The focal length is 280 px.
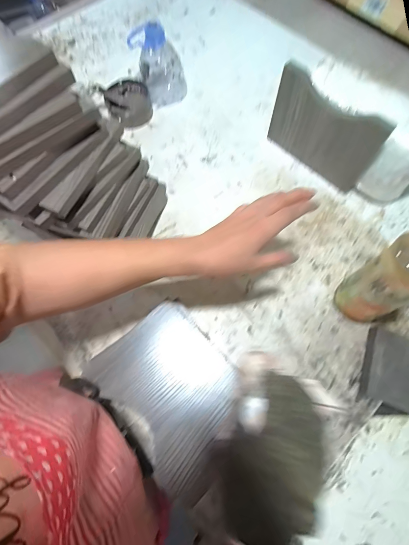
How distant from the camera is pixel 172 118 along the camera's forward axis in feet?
1.956

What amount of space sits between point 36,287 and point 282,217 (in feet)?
0.860

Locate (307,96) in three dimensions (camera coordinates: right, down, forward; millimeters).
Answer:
(163, -278, 440)

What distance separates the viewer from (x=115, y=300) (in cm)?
44.5

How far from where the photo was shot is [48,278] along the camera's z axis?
0.259 meters

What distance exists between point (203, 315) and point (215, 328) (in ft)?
0.089

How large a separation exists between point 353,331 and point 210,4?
2.882 feet

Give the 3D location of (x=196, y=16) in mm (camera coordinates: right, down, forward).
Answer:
(-21, -661, 717)

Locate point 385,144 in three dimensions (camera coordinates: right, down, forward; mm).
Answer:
(282, -199, 433)

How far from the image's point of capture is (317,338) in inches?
16.86

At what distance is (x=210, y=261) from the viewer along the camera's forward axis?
0.302 m

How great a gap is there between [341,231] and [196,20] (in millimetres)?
664

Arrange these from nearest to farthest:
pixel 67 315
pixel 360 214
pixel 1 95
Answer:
pixel 1 95 < pixel 67 315 < pixel 360 214

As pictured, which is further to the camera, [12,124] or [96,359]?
[96,359]

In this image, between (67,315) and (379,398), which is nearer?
(379,398)

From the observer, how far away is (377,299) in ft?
1.142

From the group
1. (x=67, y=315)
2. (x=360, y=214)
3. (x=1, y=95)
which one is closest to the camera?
(x=1, y=95)

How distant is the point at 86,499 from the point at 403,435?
1.407 feet

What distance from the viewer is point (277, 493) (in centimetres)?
21.3

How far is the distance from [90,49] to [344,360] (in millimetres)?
885

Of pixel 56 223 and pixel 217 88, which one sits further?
pixel 217 88

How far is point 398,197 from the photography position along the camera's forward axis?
0.522 metres

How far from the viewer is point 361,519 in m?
0.362
